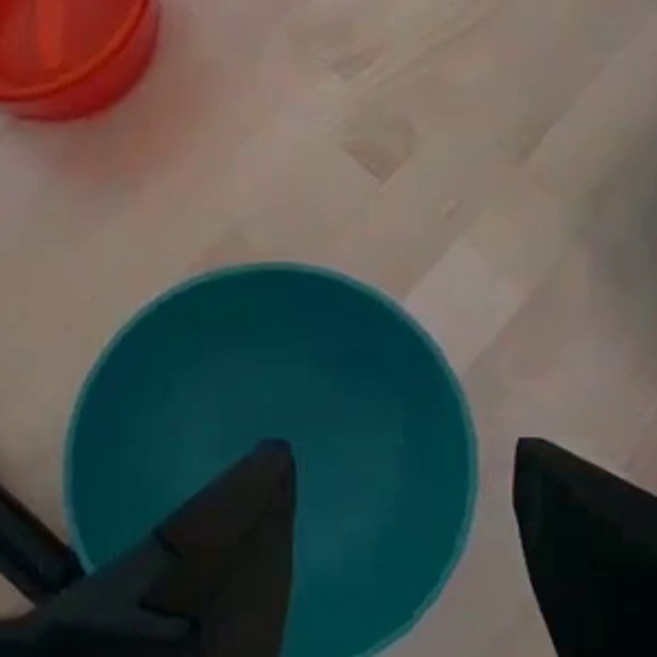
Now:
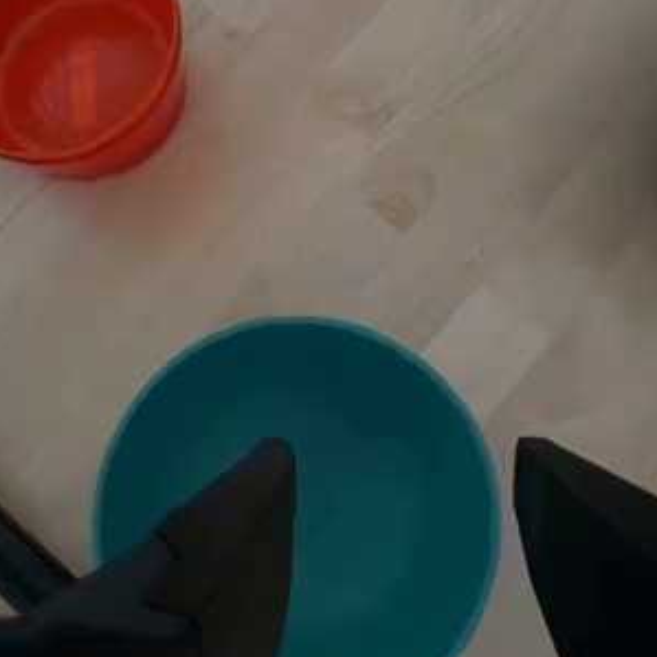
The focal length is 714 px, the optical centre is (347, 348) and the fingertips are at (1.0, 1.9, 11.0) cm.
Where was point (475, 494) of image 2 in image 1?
[454, 447]
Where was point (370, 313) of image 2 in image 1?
[350, 260]
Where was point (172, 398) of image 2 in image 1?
[146, 345]
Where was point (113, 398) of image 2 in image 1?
[83, 345]
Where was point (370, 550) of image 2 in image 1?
[349, 501]
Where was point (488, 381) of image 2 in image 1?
[467, 332]
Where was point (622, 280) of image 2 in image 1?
[601, 237]
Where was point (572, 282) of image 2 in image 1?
[551, 236]
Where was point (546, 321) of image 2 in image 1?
[524, 275]
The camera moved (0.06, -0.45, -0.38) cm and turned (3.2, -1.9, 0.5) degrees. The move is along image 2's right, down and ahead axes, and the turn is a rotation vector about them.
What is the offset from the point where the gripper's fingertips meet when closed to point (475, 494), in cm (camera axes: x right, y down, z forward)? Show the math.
In image 1: (454, 447)
Lens distortion: small
Corrected for the turn = (454, 447) rotated by (-3.2, 1.9, -0.5) degrees = (481, 488)
Shift in x = 481 - 475 = 6 px, too small to triangulate
Estimated depth ≈ 26.5 cm
Right of the camera = (x - centre x) × depth / focal length = (475 - 347) × 26.5 / 714 = 4.8 cm
Down from the camera = (y - centre y) × depth / focal length = (494 - 348) × 26.5 / 714 = 5.4 cm
Offset = (right, down, depth) - fingertips = (4.8, 5.4, 26.5) - (1.0, 1.9, 11.0) = (3.8, 3.5, 15.5) cm
Between the fingers? no
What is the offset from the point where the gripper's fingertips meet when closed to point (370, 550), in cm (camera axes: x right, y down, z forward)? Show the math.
In image 1: (349, 501)
Lens distortion: small
Corrected for the turn = (349, 501) rotated by (-3.2, 1.9, -0.5) degrees = (374, 543)
Shift in y = 543 - 550 = -7 px, too small to triangulate
Estimated depth ≈ 31.0 cm
Right of the camera = (x - centre x) × depth / focal length = (370 - 347) × 31.0 / 714 = 1.0 cm
Down from the camera = (y - centre y) × depth / focal length = (550 - 348) × 31.0 / 714 = 8.8 cm
Offset = (right, down, depth) - fingertips = (1.0, 8.8, 31.0) - (1.0, 1.9, 11.0) = (0.0, 6.9, 20.0) cm
Between the fingers? no
